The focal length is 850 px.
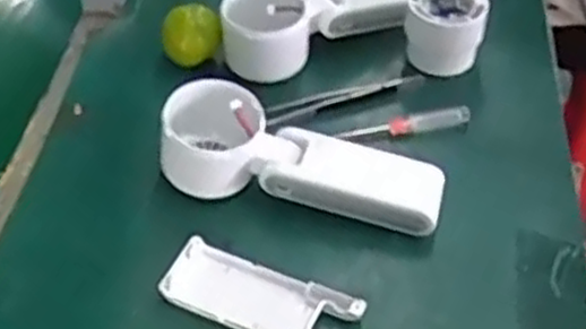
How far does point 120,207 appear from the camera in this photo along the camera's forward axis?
51.7 centimetres

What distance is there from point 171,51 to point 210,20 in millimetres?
35

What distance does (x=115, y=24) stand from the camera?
25.25 inches

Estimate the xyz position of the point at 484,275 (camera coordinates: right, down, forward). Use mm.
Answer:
(109, 63, 488)

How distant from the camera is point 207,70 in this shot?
615 mm

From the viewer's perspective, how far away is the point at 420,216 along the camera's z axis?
49.1cm

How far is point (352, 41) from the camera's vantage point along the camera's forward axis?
2.046ft

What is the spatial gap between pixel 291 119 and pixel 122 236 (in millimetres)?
138

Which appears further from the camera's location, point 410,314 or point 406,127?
point 406,127

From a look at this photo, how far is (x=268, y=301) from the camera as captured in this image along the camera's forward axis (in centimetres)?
46.9

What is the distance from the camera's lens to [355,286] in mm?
479

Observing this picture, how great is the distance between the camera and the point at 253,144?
50.5 centimetres

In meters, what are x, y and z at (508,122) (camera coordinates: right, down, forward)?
(0.141, -0.027, 0.555)

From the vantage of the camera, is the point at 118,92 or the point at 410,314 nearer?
the point at 410,314

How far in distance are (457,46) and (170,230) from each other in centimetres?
23.3

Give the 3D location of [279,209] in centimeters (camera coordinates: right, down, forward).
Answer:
(-0.8, 2.7, 51.5)

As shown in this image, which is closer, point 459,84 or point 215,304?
point 215,304

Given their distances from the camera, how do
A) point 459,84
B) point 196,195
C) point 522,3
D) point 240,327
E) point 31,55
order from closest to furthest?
1. point 240,327
2. point 196,195
3. point 459,84
4. point 522,3
5. point 31,55

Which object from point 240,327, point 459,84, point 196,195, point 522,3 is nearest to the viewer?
point 240,327

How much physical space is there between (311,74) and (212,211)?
0.14m

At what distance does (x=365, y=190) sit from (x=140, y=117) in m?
0.17

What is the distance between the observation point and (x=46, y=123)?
22.43 inches

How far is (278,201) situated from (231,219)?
0.100ft
